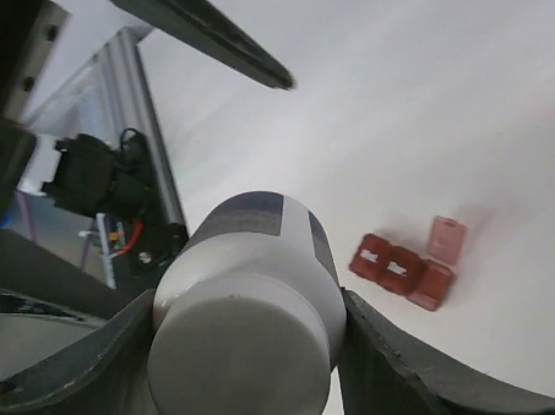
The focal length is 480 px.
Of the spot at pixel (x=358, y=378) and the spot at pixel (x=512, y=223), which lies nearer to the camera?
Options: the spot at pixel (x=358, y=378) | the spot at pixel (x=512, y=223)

the spot at pixel (x=358, y=378)

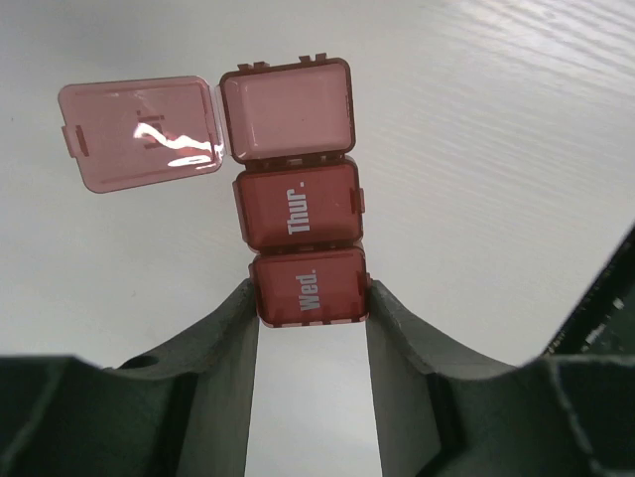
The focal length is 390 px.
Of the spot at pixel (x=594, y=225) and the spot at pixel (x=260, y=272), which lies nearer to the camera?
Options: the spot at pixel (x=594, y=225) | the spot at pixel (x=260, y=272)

the spot at pixel (x=260, y=272)

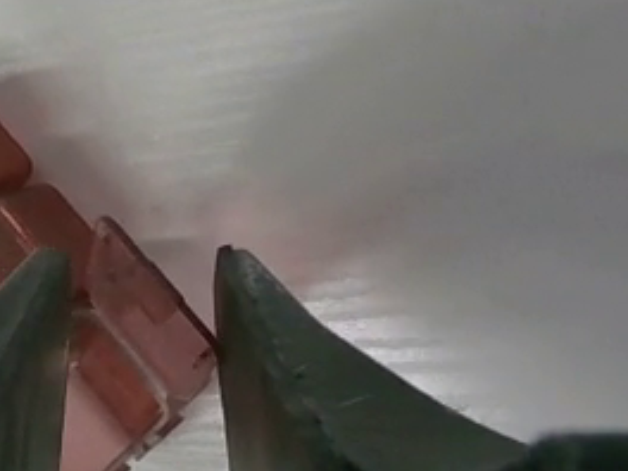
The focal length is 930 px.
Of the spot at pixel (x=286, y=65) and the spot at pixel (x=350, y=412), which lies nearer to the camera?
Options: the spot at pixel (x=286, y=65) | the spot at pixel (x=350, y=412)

the spot at pixel (x=350, y=412)

